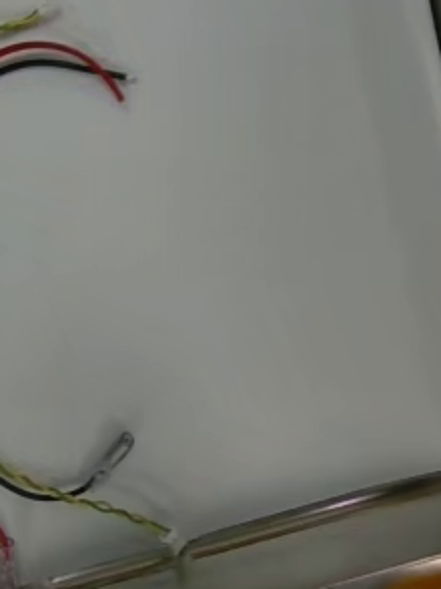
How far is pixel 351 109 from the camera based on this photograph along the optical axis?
229 mm

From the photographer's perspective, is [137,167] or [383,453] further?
[383,453]

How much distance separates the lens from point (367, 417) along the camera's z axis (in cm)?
25.4

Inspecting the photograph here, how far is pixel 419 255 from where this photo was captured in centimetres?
24.1

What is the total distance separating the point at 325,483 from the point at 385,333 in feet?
0.179

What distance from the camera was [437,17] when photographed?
222 mm

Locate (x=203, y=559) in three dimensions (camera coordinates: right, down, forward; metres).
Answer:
(-0.005, 0.086, 0.258)

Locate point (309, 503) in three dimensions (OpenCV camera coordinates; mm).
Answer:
(30, 69, 261)

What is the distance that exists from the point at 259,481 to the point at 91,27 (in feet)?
0.487

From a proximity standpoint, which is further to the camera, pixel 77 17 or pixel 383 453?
pixel 383 453

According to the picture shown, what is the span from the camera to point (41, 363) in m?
0.246

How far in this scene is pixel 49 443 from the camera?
0.253m

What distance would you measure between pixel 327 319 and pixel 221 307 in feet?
0.109

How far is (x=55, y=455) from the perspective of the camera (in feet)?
0.834

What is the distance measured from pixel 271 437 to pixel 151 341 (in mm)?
50

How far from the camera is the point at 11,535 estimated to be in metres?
0.261

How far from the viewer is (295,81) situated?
8.91 inches

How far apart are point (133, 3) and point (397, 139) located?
0.278 ft

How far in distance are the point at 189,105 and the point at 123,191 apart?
0.103ft

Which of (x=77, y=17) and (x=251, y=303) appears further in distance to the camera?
(x=251, y=303)

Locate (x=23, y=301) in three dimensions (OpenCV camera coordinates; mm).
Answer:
(-58, 2, 241)
